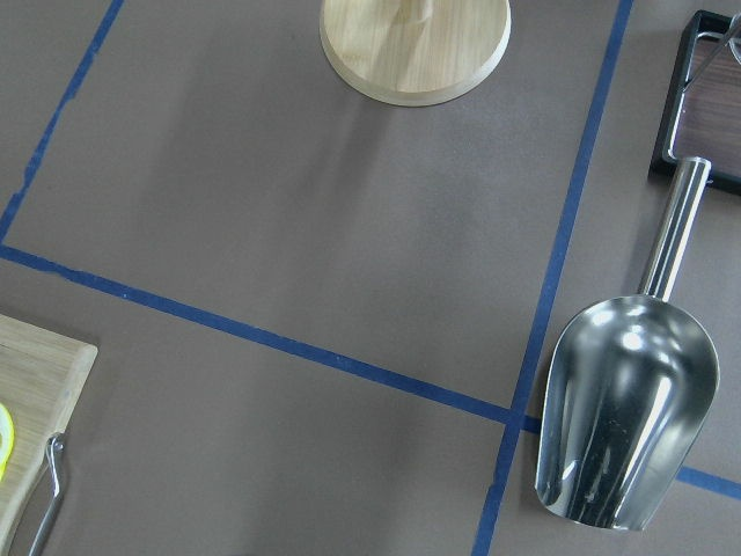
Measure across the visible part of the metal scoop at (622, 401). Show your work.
Physical span ≈ 19.4 cm
Edge pixels: (576, 520), (691, 227)
Span in the image = √((691 - 576)² + (520 - 227)²) = 315 px
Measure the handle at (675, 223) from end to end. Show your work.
Physical span ≈ 8.9 cm
Edge pixels: (653, 296), (696, 158)
Span in the image = √((696 - 653)² + (296 - 158)²) = 145 px
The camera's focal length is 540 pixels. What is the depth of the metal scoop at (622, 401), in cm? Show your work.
Depth = focal length × physical span / span in the image = 540 × 19.4 / 315 = 33.3 cm
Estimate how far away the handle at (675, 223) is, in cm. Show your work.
Depth = focal length × physical span / span in the image = 540 × 8.9 / 145 = 33.1 cm
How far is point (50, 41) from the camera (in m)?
0.44
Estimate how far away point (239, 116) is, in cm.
41.6
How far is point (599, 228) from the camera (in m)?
0.39
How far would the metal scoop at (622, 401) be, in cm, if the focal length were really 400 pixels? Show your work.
Depth = focal length × physical span / span in the image = 400 × 19.4 / 315 = 24.6 cm
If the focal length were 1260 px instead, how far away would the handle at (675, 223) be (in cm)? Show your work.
Depth = focal length × physical span / span in the image = 1260 × 8.9 / 145 = 77.3 cm
